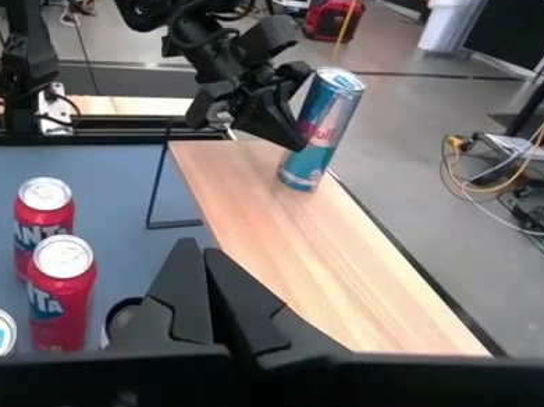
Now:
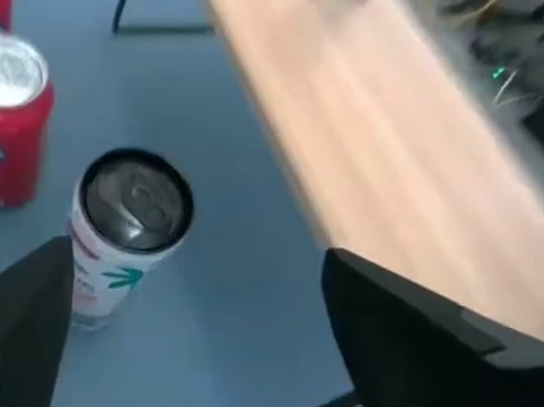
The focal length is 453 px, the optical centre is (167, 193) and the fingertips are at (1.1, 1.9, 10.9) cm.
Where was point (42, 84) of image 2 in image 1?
[89, 262]
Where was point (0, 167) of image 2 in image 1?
[60, 320]
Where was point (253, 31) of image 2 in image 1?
[228, 223]
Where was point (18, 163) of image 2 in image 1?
[73, 316]
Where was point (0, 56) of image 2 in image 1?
[64, 247]
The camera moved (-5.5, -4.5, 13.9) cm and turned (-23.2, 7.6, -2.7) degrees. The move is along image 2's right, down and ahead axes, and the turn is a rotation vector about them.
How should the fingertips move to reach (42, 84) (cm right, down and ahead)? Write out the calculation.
Match in image 1: (89, 262)
Lens distortion: small
Without the rotation = (89, 262) rotated by (23.2, -7.6, 2.7) degrees = (23, 69)
Parallax in x = 23 - 42 = -19 px
Pixels from centre = 23 - 167 = -144 px
Depth = (focal length * move right - pixels from centre * move ahead) / parallax = (453 * (-5.5) - (-144) * 13.9) / (-19) = (-2491.5 - (-2001.6)) / (-19) = -489.9 / (-19) = 25.8 cm
Right of the camera = (x - centre x) * depth / focal length = (42 - 167) * 25.8 / 453 = -7.1 cm
Down from the camera = (y - centre y) * depth / focal length = (84 - 193) * 25.8 / 453 = -6.2 cm
From the fingertips = (right, down, depth) - fingertips = (-7.1, -6.2, 25.8) - (1.1, 1.9, 10.9) = (-8.2, -8.1, 14.9) cm
Between the fingers? no
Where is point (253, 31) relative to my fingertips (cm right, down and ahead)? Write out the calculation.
Match in image 1: (228, 223)
Lens distortion: small
Without the rotation = (228, 223) rotated by (23.2, -7.6, 2.7) degrees = (171, 35)
Parallax in x = 171 - 253 = -82 px
Pixels from centre = 171 - 167 = 4 px
Depth = (focal length * move right - pixels from centre * move ahead) / parallax = (453 * (-5.5) - 4 * 13.9) / (-82) = (-2491.5 - 55.6) / (-82) = -2547.1 / (-82) = 31.1 cm
Right of the camera = (x - centre x) * depth / focal length = (253 - 167) * 31.1 / 453 = 5.9 cm
Down from the camera = (y - centre y) * depth / focal length = (31 - 193) * 31.1 / 453 = -11.1 cm
From the fingertips = (right, down, depth) - fingertips = (5.9, -11.1, 31.1) - (1.1, 1.9, 10.9) = (4.8, -13.0, 20.2) cm
Between the fingers? no
